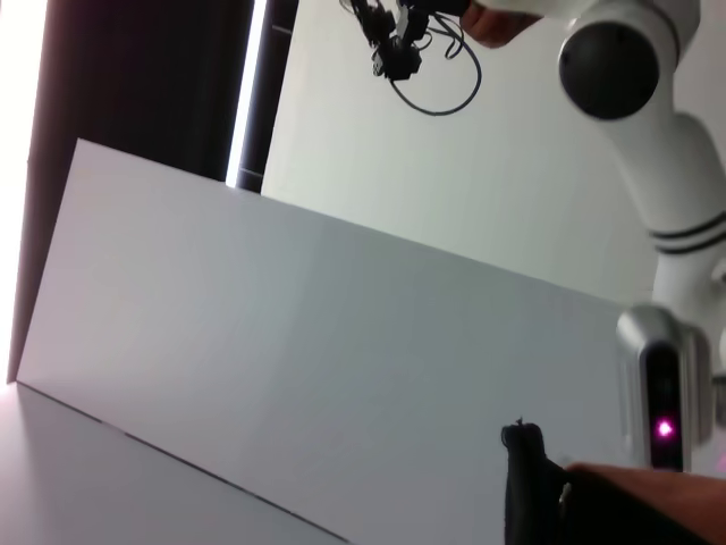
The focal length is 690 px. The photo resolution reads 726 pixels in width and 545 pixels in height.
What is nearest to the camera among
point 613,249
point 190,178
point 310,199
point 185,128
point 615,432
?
point 615,432

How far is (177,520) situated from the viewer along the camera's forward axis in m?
0.761

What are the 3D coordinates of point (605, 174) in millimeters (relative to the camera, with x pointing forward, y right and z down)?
(1818, 652, -265)

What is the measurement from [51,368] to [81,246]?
0.176 metres

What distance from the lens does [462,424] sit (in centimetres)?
77.0

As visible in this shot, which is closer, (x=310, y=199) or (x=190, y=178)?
(x=190, y=178)

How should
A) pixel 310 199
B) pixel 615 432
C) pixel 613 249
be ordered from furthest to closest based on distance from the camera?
pixel 310 199 → pixel 613 249 → pixel 615 432

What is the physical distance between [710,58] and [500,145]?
586 millimetres

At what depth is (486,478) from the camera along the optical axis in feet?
2.497

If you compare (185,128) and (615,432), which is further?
(185,128)

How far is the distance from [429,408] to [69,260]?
53.7cm

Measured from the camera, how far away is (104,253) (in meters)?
0.939

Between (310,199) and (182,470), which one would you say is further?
(310,199)

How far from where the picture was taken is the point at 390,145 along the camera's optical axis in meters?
2.123

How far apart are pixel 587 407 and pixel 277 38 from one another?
2.343 metres

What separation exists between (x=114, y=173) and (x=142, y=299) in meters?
0.175

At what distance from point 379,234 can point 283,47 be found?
2.131 metres

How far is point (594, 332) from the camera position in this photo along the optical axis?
0.720 metres

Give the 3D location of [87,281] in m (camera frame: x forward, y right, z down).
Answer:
(0.950, -0.365, 0.008)

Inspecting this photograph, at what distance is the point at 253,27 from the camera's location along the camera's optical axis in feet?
9.079

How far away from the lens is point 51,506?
731mm

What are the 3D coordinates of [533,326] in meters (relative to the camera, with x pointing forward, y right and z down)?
(0.741, 0.191, 0.055)

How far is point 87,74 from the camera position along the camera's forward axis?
8.861 ft
